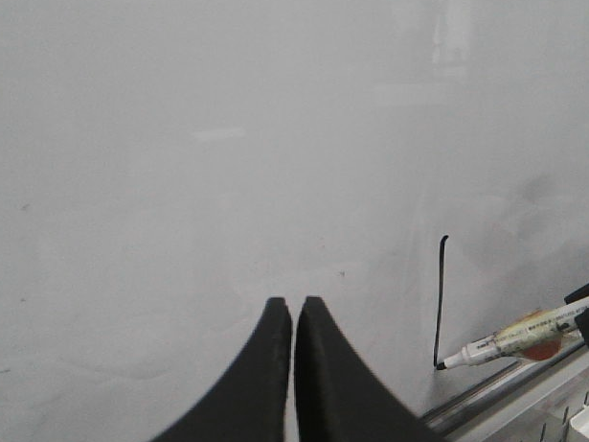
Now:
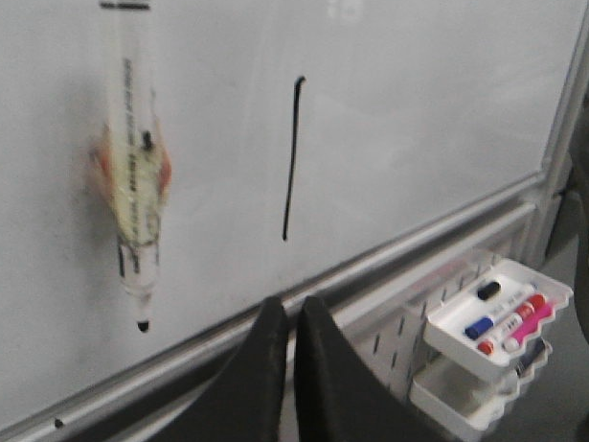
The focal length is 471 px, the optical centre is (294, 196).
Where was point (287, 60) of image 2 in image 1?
[435, 227]
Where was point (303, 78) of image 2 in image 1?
[446, 236]
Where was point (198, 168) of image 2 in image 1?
[370, 319]
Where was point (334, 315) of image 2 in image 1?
[478, 426]
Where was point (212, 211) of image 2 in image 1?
[379, 350]
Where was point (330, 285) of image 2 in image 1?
[475, 400]
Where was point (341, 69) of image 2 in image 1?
[479, 222]
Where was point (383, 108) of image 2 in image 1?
[517, 244]
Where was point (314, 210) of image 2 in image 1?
[459, 338]
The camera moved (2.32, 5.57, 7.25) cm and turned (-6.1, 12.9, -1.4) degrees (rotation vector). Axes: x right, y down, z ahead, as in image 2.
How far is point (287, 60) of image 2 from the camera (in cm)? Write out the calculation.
In image 1: (435, 227)
Lens distortion: small
Without the rotation = (435, 227) rotated by (6.1, -12.9, 1.4) degrees = (325, 178)
Disparity in y = 178 - 60 = 118 px
Pixels from centre = 178 - 196 = -18 px
Depth = (focal length * move down - pixels from centre * move ahead) / disparity = (471 * 5.57 - (-18) * 7.25) / 118 = (2623.47 - (-130.5)) / 118 = 2753.97 / 118 = 23.3 cm
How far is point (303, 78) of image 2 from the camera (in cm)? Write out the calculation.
In image 1: (446, 236)
Lens distortion: small
Without the rotation = (446, 236) rotated by (6.1, -12.9, 1.4) degrees = (334, 187)
Disparity in y = 187 - 78 = 109 px
Pixels from centre = 187 - 196 = -9 px
Depth = (focal length * move down - pixels from centre * move ahead) / disparity = (471 * 5.57 - (-9) * 7.25) / 109 = (2623.47 - (-65.25)) / 109 = 2688.72 / 109 = 24.7 cm
